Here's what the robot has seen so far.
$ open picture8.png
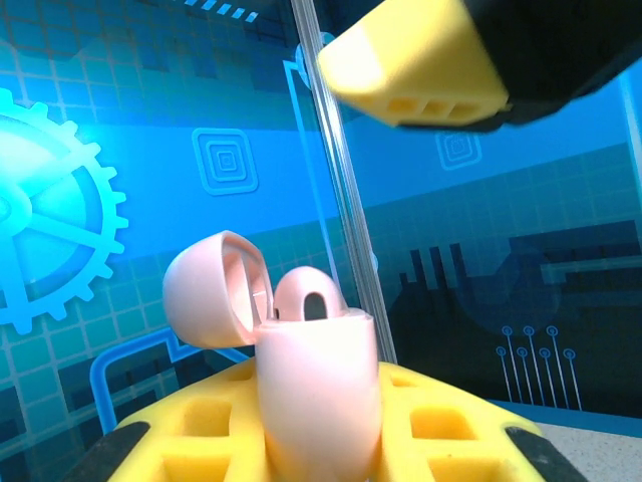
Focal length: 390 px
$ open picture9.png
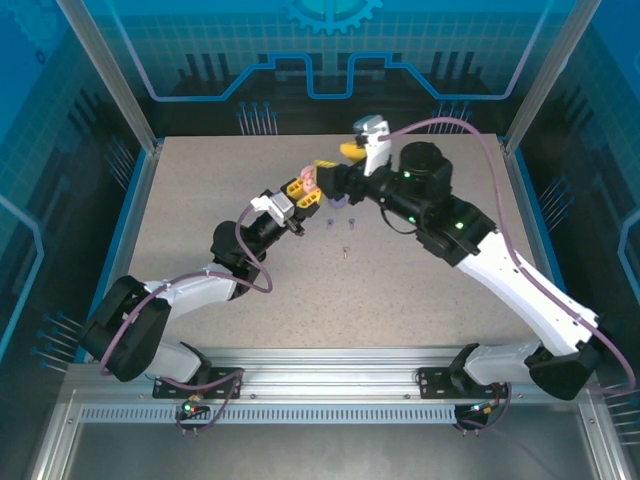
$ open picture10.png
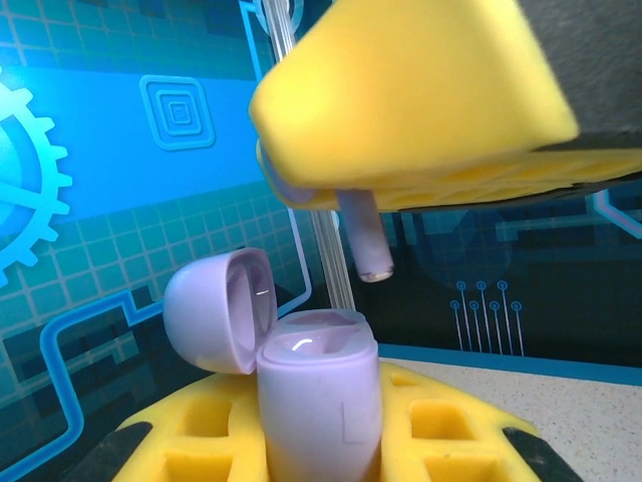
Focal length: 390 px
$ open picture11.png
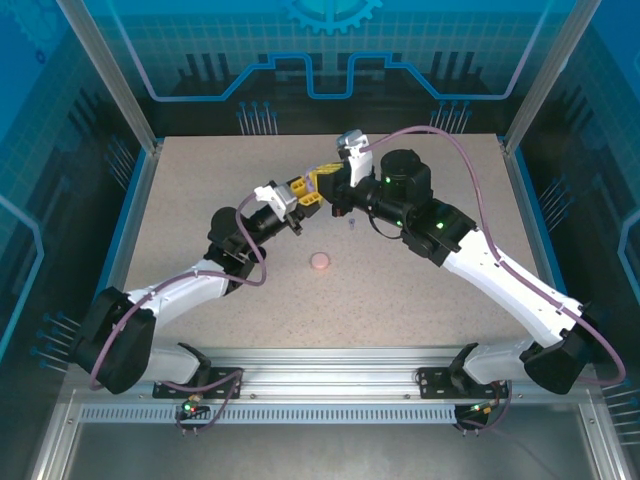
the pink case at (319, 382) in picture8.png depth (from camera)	6cm
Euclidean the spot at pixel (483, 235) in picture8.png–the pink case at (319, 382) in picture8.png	70cm
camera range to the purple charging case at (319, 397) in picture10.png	6cm
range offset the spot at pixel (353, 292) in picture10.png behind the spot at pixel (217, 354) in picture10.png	82cm
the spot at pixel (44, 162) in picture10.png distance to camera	47cm
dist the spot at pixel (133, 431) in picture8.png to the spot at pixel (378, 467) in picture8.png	4cm
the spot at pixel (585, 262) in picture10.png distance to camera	61cm
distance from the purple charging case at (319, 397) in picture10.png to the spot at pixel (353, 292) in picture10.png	84cm
